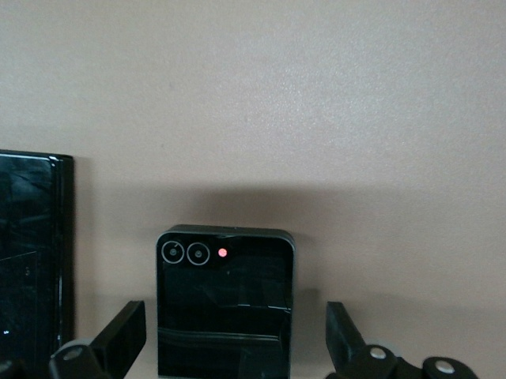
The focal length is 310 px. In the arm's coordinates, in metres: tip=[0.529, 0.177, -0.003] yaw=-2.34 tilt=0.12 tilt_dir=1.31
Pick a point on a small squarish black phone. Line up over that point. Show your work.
Small squarish black phone: at (224, 312)
Where the gripper would land: (236, 308)
Error right in the picture ≈ -0.004 m
Error up in the picture ≈ 0.003 m
Picture right, in the arm's axes = (cos(yaw), sin(yaw)) = (cos(-2.34), sin(-2.34)) = (-0.696, -0.718)
Picture up, in the arm's axes = (-sin(yaw), cos(yaw)) = (0.718, -0.696)
Move = error right · picture right + error up · picture up = -0.004 · (-0.696, -0.718) + 0.003 · (0.718, -0.696) = (0.005, 0.001) m
New position = tip + move = (0.529, 0.177) + (0.005, 0.001) = (0.534, 0.178) m
Distance to move = √(0.005² + 0.001²) = 0.005 m
Lined up already (within 0.02 m)? 0.005 < 0.02, so yes
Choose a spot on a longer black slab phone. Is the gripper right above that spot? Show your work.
Longer black slab phone: at (28, 261)
Where the gripper would land: (236, 308)
Error right in the picture ≈ -0.115 m
Error up in the picture ≈ 0.025 m
Picture right, in the arm's axes = (cos(yaw), sin(yaw)) = (cos(-2.34), sin(-2.34)) = (-0.696, -0.718)
Picture up, in the arm's axes = (-sin(yaw), cos(yaw)) = (0.718, -0.696)
Move = error right · picture right + error up · picture up = -0.115 · (-0.696, -0.718) + 0.025 · (0.718, -0.696) = (0.098, 0.065) m
New position = tip + move = (0.529, 0.177) + (0.098, 0.065) = (0.627, 0.242) m
Distance to move = √(0.098² + 0.065²) = 0.118 m
Lined up (within 0.02 m)? 0.118 ≥ 0.02, so no
